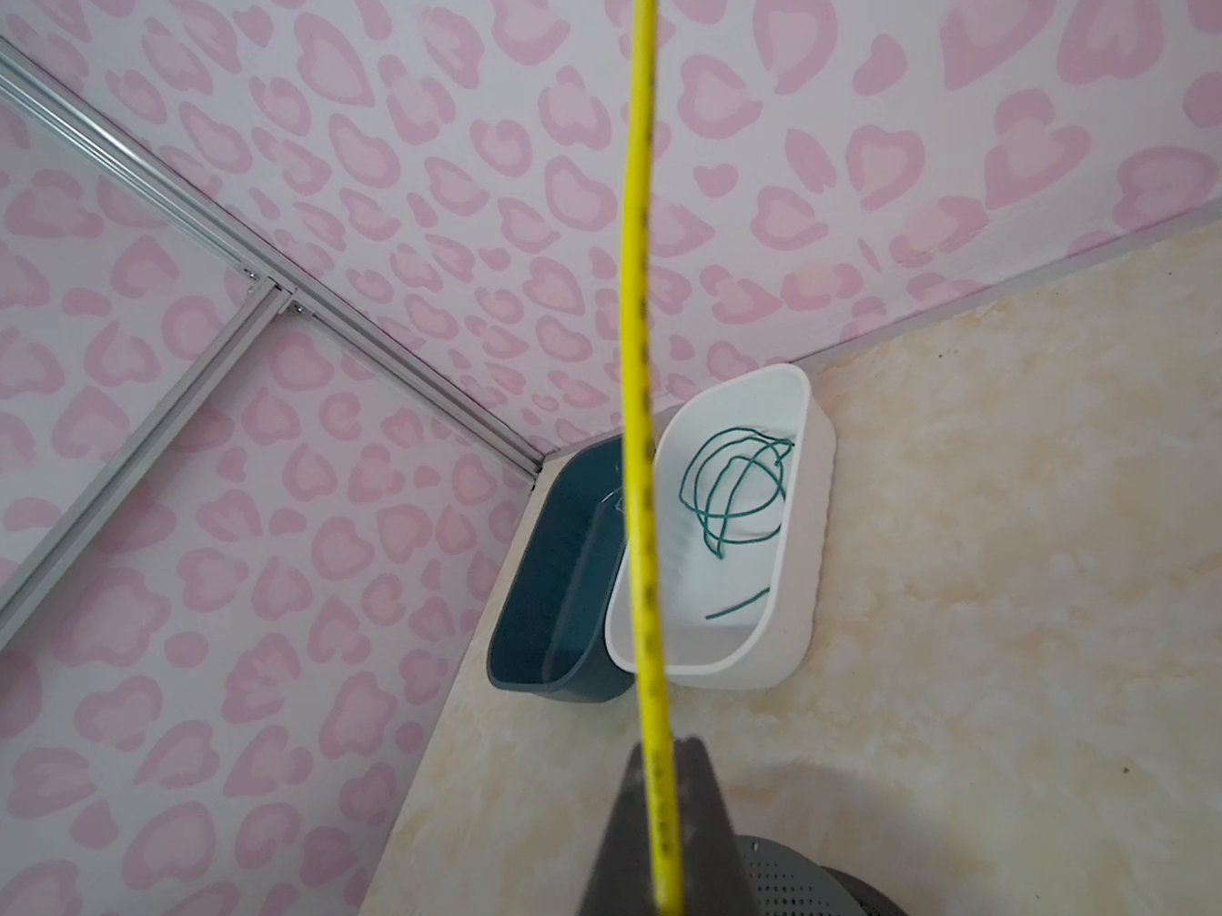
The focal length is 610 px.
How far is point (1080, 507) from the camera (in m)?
0.35
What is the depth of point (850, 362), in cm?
55.3
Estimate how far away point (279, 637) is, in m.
0.69
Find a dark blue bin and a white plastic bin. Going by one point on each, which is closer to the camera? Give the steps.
Dark blue bin: at (581, 670), depth ≈ 47.8 cm
White plastic bin: at (782, 565), depth ≈ 39.5 cm
Comparison: 39.5 < 47.8
Closer to the camera: white plastic bin
